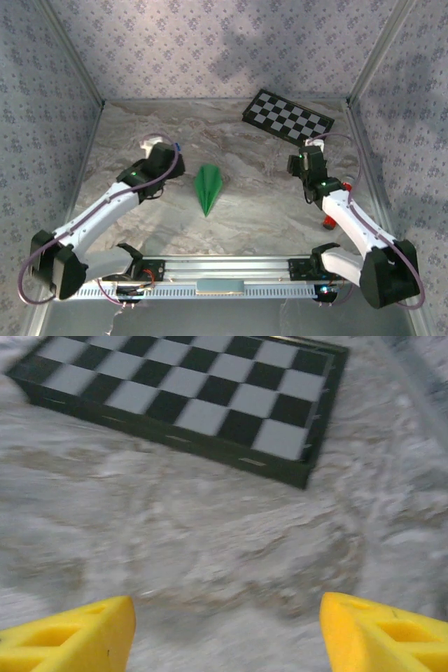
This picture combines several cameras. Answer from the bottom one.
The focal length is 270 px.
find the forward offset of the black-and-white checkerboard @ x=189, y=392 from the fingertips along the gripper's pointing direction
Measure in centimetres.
Estimated 24.0 centimetres.

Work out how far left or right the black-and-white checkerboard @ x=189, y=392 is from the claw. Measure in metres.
Looks like 0.038 metres to the left.

